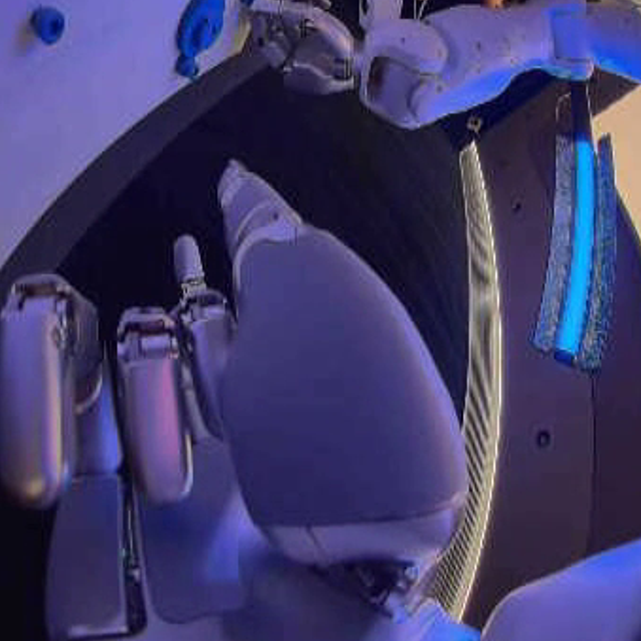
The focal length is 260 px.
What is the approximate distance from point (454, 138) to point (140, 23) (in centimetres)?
291.3

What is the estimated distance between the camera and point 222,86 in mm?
333

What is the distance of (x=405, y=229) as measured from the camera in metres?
1.23

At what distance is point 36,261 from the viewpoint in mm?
140

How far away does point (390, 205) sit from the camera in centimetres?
120.0

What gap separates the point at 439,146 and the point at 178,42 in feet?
7.46

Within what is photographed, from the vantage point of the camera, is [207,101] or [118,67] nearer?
[118,67]

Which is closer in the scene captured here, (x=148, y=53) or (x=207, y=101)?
(x=148, y=53)

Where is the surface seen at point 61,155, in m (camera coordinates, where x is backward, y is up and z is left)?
(-0.104, 0.095, 0.186)

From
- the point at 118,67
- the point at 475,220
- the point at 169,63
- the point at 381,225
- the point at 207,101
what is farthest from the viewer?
the point at 475,220

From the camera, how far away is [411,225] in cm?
126.7

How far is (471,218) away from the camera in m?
1.77

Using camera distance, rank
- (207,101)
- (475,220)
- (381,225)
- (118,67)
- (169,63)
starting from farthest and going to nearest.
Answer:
(475,220) > (381,225) > (207,101) > (169,63) > (118,67)

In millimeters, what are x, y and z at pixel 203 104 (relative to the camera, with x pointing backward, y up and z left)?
(-316, 277, 176)

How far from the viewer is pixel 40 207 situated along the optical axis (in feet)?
0.35

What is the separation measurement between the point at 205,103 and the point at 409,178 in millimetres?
1344

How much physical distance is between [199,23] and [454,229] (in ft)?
5.92

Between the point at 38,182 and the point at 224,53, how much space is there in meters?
0.27

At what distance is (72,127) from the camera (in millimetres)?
100

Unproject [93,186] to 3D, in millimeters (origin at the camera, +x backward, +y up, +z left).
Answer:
(-179, 111, 234)

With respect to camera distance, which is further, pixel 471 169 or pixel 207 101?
pixel 471 169

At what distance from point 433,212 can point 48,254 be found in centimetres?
170.6

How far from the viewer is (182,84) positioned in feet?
0.68
